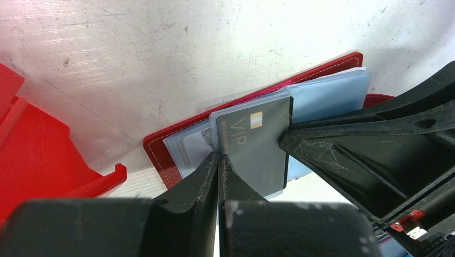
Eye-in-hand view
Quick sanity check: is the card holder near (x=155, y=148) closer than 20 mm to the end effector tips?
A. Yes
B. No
B.
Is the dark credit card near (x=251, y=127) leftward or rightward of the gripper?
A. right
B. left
A.
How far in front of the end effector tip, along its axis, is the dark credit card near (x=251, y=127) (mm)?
16 mm
